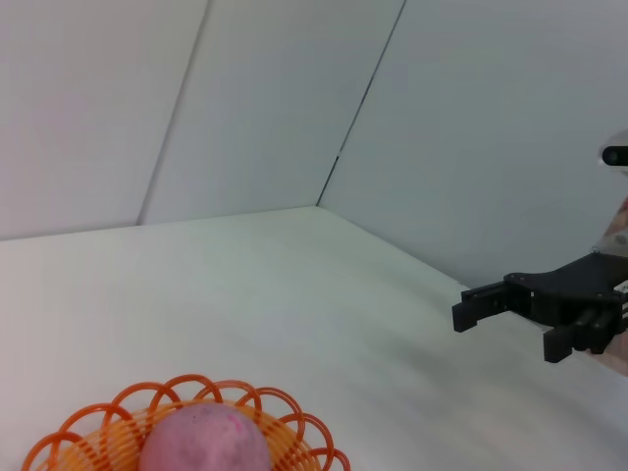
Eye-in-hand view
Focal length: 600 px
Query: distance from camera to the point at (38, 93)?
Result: About 44.4 cm.
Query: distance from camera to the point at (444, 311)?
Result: About 72.0 cm.
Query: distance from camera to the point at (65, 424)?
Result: About 28.9 cm.
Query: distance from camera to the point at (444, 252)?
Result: About 86.7 cm.
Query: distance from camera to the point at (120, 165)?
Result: About 54.9 cm.
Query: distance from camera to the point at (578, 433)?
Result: About 55.5 cm.
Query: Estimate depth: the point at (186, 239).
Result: It's 62.7 cm away.
